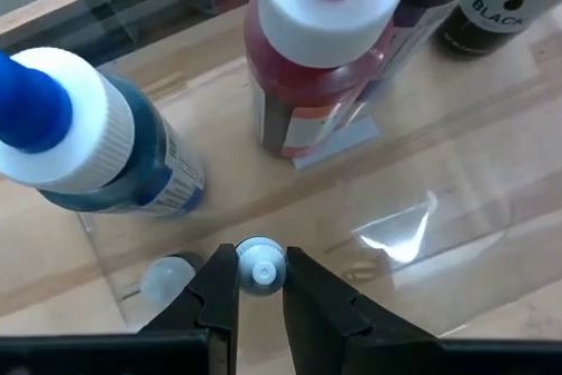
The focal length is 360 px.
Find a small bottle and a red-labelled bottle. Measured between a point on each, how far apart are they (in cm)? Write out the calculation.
Small bottle: pixel (76, 138), depth: about 6.5 cm
Red-labelled bottle: pixel (316, 39), depth: about 6.6 cm
Offset in the image plane: about 4.8 cm
Depth offset = 6.6 - 6.5 = 0.1 cm
Straight-line distance = sqrt(offset in the image plane^2 + depth offset^2) = sqrt(4.8^2 + 0.1^2) = 4.8 cm
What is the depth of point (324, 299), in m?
0.07
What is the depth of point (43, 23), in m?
0.16
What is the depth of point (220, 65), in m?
0.17
